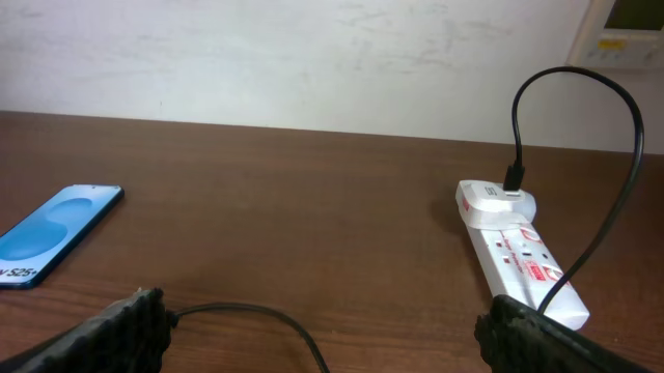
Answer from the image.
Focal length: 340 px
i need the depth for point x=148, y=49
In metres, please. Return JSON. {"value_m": 0.571}
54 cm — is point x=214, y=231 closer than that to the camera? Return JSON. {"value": true}
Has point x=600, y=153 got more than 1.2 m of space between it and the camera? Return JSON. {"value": false}
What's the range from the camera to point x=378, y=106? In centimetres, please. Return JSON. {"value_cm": 59.7}
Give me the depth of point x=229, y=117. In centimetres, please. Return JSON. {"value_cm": 62.7}
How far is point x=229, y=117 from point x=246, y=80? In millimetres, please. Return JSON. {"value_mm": 80}
